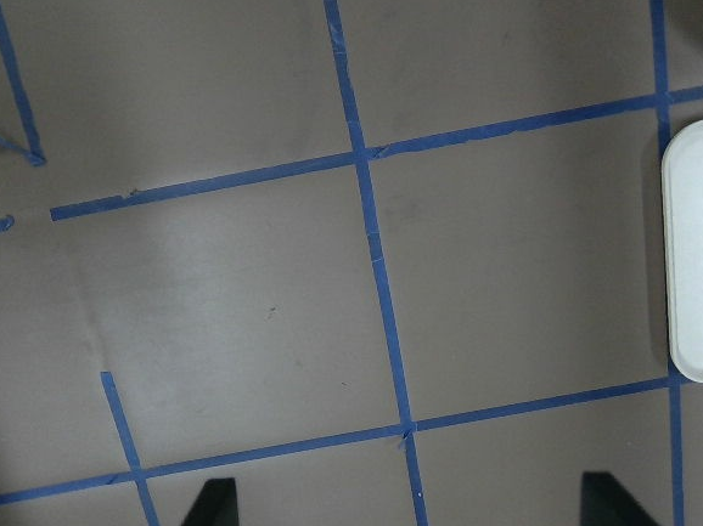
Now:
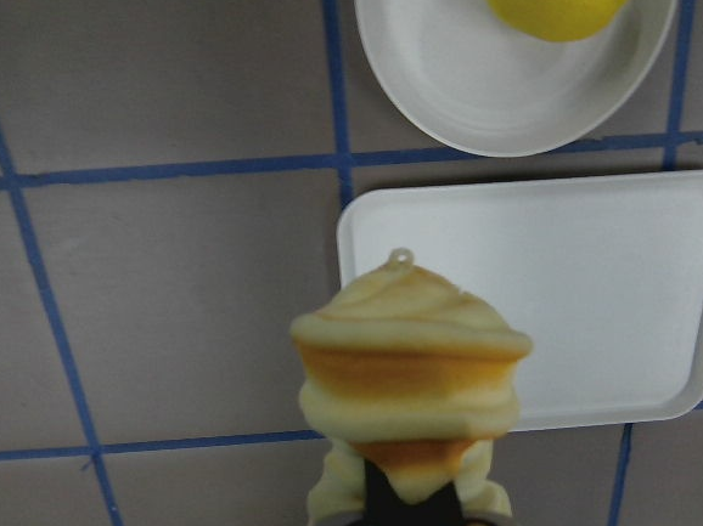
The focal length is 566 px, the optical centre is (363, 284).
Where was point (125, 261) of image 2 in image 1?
[456, 223]
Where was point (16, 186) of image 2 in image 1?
[364, 159]
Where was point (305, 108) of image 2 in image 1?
[630, 56]
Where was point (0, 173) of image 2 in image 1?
[351, 148]
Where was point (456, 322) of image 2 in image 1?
out of view
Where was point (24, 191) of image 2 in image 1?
[371, 163]
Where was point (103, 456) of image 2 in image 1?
[415, 434]
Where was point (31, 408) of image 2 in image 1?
[350, 387]
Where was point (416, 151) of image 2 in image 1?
out of view
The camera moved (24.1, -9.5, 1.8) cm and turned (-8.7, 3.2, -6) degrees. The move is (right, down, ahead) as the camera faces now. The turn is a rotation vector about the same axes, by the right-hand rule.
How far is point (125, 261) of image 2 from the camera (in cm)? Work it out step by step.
Same point in image 1: (456, 223)
Lens distortion: small
With the camera's turn undone = (456, 223) rotated by (8.7, -3.2, 6) degrees = (436, 144)
Disparity in x = 436 - 125 = 311 px
Pixels from centre = 436 - 363 = 73 px
Depth = (focal length · move right - pixels from centre · move ahead) / disparity = (566 · 24.1 - 73 · 1.8) / 311 = (13640.6 - 131.4) / 311 = 13509.2 / 311 = 43.4 cm
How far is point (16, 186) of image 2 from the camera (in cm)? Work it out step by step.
Same point in image 1: (364, 159)
Lens distortion: small
With the camera's turn undone = (364, 159) rotated by (8.7, -3.2, 6) degrees = (350, 64)
Disparity in x = 350 - 16 = 334 px
Pixels from centre = 350 - 363 = -13 px
Depth = (focal length · move right - pixels from centre · move ahead) / disparity = (566 · 24.1 - (-13) · 1.8) / 334 = (13640.6 - (-23.4)) / 334 = 13664 / 334 = 40.9 cm
